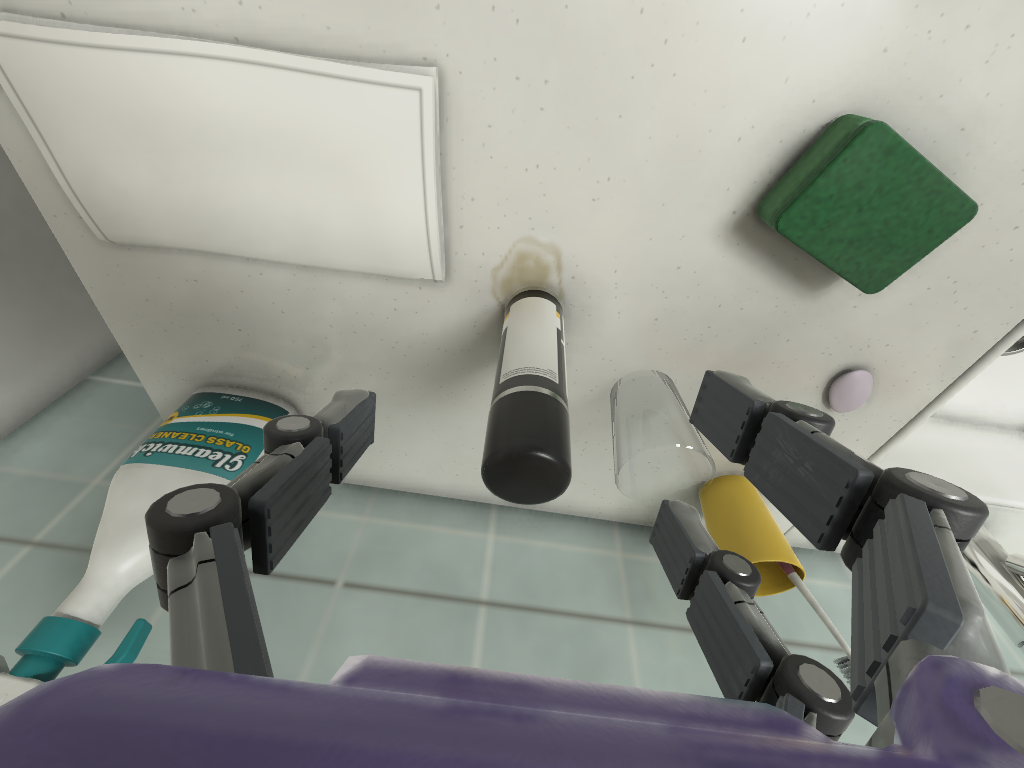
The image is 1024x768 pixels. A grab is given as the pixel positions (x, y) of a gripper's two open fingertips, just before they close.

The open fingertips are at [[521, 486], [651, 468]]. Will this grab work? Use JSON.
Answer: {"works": false, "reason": "misses"}

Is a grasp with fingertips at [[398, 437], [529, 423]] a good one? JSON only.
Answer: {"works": false, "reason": "finger_hits_object"}

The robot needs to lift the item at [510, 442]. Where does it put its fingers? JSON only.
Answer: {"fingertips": [[468, 430], [587, 437]]}

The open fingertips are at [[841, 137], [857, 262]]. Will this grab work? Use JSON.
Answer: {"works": false, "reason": "too_narrow"}

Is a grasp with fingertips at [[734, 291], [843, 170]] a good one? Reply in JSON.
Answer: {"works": false, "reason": "finger_hits_object"}

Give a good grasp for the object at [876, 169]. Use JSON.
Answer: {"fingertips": [[789, 263], [925, 135]]}

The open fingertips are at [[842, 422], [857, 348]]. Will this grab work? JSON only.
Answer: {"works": true}

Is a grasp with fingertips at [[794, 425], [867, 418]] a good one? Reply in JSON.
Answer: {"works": false, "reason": "misses"}

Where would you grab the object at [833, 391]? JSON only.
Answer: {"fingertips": [[813, 393], [881, 384]]}

